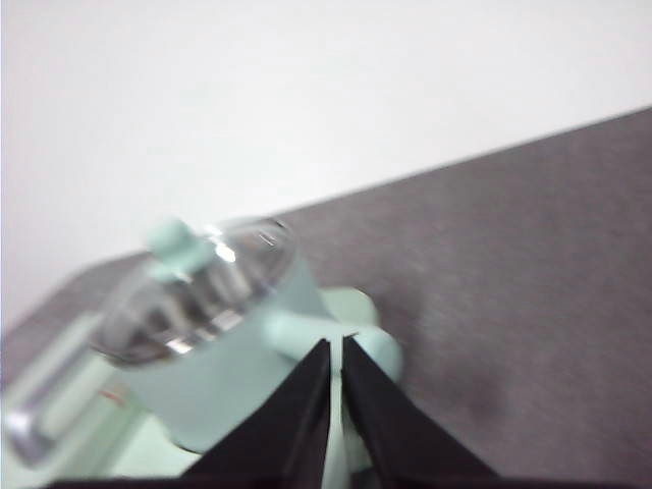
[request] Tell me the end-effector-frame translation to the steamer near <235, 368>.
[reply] left: 2.4 inches / down: 3.9 inches / forward: 5.1 inches
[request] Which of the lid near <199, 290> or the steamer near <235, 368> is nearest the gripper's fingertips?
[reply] the steamer
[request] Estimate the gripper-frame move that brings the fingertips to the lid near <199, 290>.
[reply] left: 3.7 inches / down: 2.9 inches / forward: 7.2 inches
